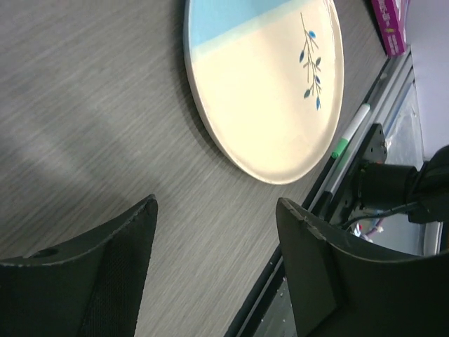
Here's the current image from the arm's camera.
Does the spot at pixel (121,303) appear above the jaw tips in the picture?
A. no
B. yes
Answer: A.
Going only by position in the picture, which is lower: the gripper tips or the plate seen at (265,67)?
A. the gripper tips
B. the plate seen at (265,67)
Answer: A.
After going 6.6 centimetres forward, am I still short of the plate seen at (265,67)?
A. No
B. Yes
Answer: B.
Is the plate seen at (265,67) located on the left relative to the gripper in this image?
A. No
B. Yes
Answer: A.
